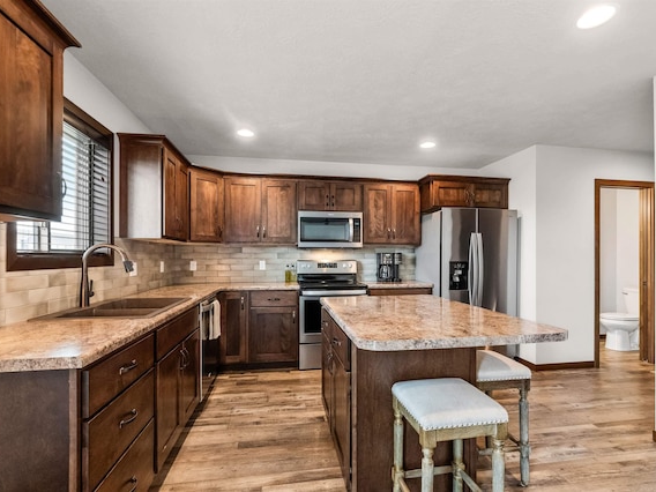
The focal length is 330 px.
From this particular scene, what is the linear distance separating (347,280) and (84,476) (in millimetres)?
3250

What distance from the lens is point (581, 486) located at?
1.77 metres

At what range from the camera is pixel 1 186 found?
1.13m

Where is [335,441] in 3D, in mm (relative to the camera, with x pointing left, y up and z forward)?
(-47, -1204, 2013)

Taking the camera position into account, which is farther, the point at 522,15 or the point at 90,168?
the point at 90,168

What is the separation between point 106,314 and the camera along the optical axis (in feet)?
6.68

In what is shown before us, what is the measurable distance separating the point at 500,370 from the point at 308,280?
268 cm

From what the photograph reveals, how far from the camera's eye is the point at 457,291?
373cm

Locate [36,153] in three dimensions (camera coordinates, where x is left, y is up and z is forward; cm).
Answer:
(113, 36, 130)

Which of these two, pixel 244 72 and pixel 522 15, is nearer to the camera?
pixel 522 15

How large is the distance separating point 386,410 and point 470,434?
39cm

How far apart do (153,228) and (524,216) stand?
12.6 feet

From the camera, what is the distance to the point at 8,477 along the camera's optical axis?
3.60 ft

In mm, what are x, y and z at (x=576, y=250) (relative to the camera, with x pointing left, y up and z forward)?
(-2779, -45, 3604)

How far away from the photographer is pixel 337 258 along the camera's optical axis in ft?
14.3

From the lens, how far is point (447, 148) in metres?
3.75

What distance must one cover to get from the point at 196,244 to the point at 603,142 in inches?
183

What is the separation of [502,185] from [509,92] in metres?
1.86

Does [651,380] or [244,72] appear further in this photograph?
[651,380]

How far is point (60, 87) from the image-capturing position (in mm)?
1442

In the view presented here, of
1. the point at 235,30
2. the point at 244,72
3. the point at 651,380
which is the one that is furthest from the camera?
the point at 651,380

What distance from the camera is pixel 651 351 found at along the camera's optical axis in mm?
3704

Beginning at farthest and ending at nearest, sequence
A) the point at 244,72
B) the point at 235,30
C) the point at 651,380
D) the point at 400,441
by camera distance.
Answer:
the point at 651,380
the point at 244,72
the point at 235,30
the point at 400,441
